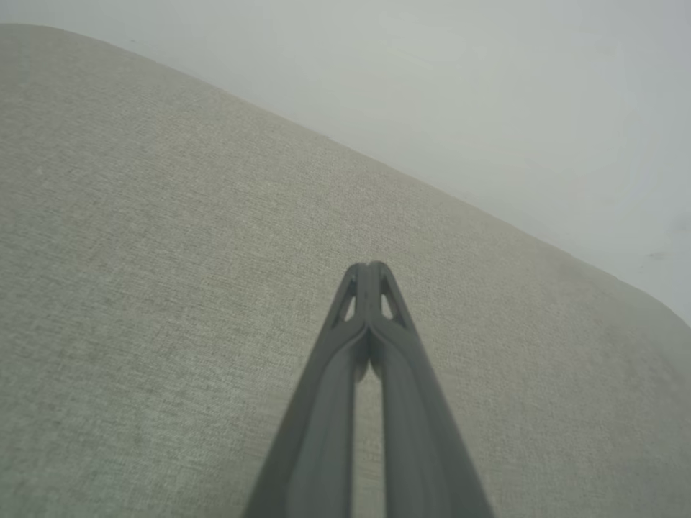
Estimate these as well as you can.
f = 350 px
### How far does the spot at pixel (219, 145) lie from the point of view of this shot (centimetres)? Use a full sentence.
In camera coordinates, the spot at pixel (219, 145) has a depth of 33.1 cm.

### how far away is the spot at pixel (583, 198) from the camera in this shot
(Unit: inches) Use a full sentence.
The z-distance from the camera to the spot at pixel (583, 198) is 25.9 in.

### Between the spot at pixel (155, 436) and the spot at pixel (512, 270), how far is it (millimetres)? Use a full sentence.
From the spot at pixel (512, 270) to the spot at pixel (155, 436) it is 355 mm.

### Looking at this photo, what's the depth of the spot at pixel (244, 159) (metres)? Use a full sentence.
The z-distance from the camera to the spot at pixel (244, 159) is 0.331 m.

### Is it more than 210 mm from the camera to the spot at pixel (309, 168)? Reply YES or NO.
YES

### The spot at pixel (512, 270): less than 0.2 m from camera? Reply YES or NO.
NO

